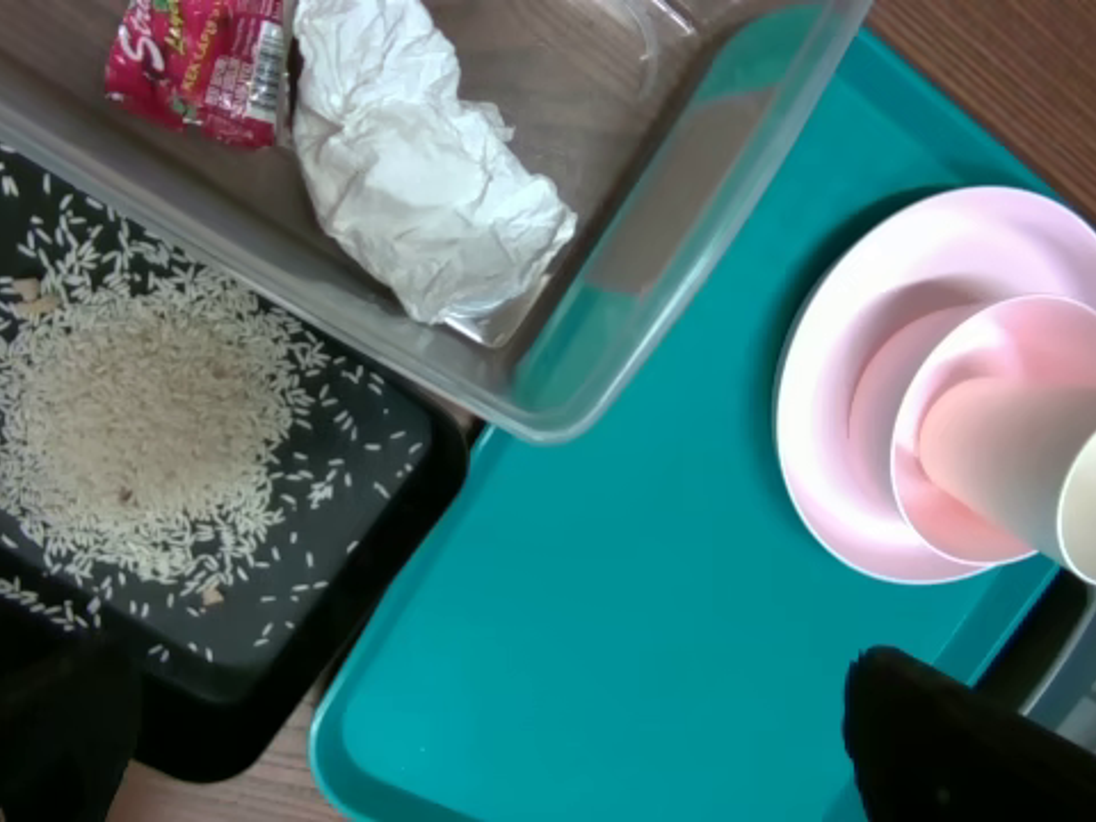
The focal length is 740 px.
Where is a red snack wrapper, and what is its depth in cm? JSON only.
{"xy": [197, 60], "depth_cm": 25.7}
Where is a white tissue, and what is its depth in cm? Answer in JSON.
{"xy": [455, 224], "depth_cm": 25.8}
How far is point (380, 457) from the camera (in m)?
0.319
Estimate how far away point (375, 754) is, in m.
0.353
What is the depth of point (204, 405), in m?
0.300
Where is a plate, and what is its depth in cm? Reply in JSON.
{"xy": [987, 243], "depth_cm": 32.9}
